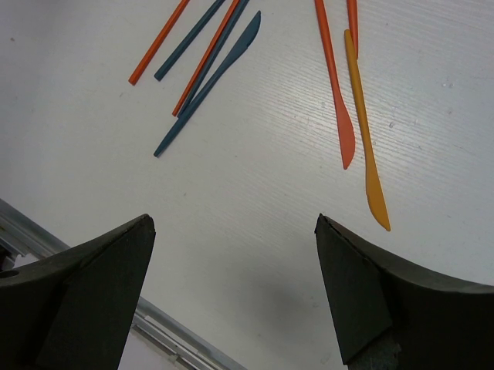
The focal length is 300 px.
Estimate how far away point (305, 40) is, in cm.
29.4
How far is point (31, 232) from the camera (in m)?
0.412
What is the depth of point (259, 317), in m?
0.311
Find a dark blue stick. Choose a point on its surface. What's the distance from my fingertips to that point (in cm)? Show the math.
Where the fingertips would meet: pixel (234, 223), depth ≈ 14.9 cm
Dark blue stick: pixel (249, 34), depth ≈ 31.0 cm
Forward = object depth − fingertip depth = 31.0 − 14.9 = 16.1 cm
Right of the fingertips ≈ 0.9 cm
Down from the fingertips ≈ -17.7 cm
Total distance = √(forward² + right² + down²) = √(16.1² + 0.9² + (-17.7)²) = 23.9 cm
